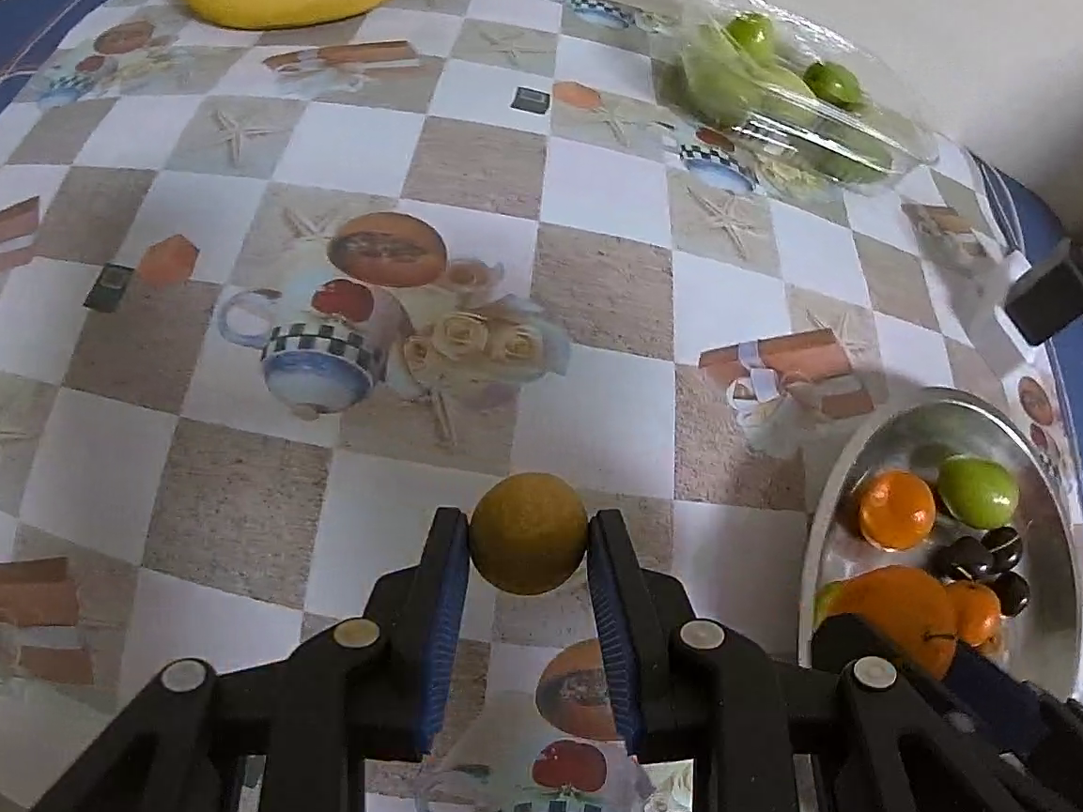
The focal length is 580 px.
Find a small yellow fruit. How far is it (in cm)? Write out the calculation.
Pixel: (529, 527)
Edges: (469, 534), (587, 534)
Apparent size = 587 - 469 = 118 px
Actual size ≈ 2.5 cm
Distance = focal length * actual size / apparent size = 580 * 2.5 / 118 = 12.3 cm
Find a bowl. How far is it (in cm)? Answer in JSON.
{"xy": [920, 434], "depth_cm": 24.2}
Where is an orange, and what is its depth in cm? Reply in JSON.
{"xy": [894, 506], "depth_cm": 20.6}
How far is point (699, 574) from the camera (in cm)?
20.9
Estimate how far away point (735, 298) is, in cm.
26.9
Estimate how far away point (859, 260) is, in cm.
30.5
